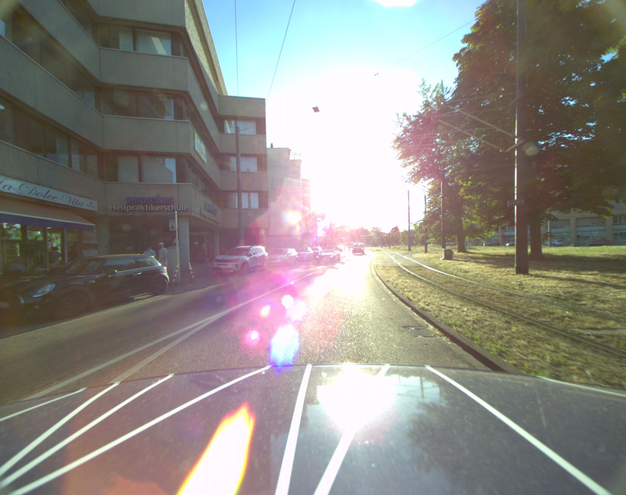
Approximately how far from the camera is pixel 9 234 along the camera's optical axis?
11272 millimetres

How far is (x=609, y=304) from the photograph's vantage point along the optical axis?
18.2 ft

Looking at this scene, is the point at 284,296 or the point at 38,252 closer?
the point at 284,296

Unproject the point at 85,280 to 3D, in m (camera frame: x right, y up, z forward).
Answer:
(-5.90, -0.87, 5.88)

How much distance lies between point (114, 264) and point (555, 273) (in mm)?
15865

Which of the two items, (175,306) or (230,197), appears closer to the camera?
(175,306)

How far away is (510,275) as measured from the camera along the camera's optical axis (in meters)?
9.94

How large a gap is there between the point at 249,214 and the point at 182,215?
1013cm

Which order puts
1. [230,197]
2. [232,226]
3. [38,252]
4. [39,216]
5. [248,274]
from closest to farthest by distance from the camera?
[38,252]
[39,216]
[248,274]
[232,226]
[230,197]

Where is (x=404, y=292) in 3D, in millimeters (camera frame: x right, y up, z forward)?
(3042, -1521, 7732)

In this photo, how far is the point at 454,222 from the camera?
20976 millimetres

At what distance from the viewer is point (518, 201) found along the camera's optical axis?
29.7 ft

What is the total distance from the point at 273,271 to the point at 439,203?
1566 cm

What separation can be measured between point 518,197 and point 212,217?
1925cm

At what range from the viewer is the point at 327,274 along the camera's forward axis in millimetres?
13420

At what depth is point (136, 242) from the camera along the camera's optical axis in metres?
20.5

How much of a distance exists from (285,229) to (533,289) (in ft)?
113

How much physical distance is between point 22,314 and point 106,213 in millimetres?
10995

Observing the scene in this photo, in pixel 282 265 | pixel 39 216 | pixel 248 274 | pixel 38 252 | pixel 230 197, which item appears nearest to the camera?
pixel 38 252

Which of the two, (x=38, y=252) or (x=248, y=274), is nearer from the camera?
(x=38, y=252)

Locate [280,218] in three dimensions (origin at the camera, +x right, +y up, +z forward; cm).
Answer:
(-568, 504, 3949)

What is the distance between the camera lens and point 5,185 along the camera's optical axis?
8224 millimetres

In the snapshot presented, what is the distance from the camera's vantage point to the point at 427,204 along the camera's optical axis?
24.8m
